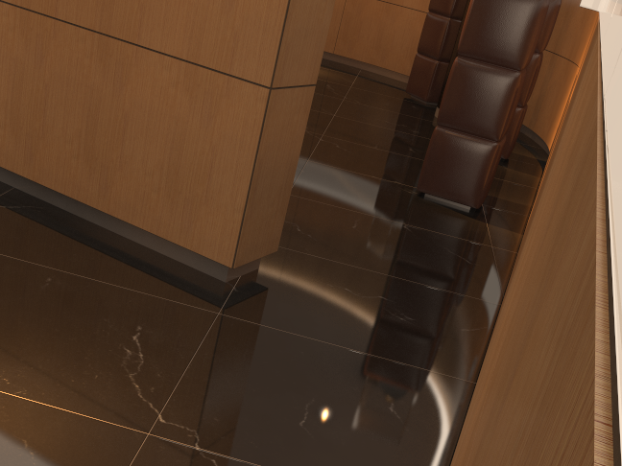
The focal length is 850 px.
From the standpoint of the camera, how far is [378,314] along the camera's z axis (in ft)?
13.2

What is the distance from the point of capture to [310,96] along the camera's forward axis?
391cm

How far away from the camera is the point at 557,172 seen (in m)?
1.93

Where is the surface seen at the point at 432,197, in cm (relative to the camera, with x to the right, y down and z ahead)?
(87, -26, 623)

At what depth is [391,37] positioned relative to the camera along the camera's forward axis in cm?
1160

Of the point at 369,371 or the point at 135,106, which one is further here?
the point at 135,106

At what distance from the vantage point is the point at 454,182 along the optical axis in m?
6.08

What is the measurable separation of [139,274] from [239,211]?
0.54 meters

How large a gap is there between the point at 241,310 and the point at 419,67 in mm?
7177

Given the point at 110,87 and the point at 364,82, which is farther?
the point at 364,82

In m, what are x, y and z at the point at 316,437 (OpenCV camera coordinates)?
(0.02, 0.70, 2.88)

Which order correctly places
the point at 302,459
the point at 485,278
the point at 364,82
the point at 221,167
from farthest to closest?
the point at 364,82
the point at 485,278
the point at 221,167
the point at 302,459

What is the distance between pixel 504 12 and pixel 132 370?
12.5ft

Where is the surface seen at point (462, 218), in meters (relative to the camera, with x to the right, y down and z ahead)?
(1.03, -0.10, 5.91)

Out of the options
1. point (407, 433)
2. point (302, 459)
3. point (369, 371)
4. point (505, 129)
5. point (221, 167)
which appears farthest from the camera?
point (505, 129)

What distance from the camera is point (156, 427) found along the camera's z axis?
8.90 ft

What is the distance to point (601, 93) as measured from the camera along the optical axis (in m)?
1.12

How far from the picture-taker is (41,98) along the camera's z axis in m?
4.19

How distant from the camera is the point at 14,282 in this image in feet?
11.3

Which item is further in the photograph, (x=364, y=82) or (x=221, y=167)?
(x=364, y=82)

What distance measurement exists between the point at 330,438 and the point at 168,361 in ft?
2.24

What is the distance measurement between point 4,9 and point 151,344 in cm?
204

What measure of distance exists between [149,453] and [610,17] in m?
1.79
